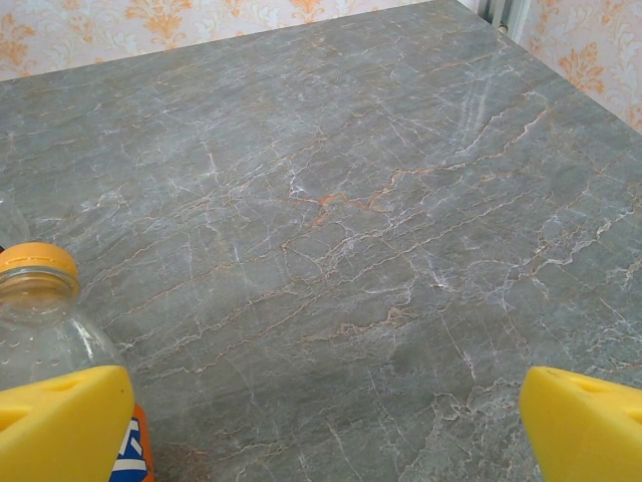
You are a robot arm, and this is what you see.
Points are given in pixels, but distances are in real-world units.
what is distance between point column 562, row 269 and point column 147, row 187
24.4 cm
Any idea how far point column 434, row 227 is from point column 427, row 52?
20.4 cm
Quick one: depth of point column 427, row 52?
34.1 cm
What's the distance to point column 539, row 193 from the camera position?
22.3 cm
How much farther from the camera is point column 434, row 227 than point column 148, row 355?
3.5 cm
